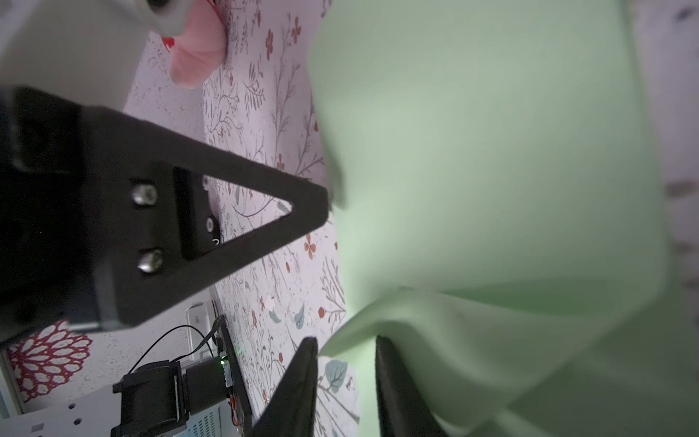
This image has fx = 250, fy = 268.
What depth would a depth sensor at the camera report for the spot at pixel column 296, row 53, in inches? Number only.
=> 5.5
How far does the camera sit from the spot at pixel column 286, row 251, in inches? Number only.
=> 7.0
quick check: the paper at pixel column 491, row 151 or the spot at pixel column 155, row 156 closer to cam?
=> paper at pixel column 491, row 151
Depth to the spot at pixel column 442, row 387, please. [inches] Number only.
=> 2.9
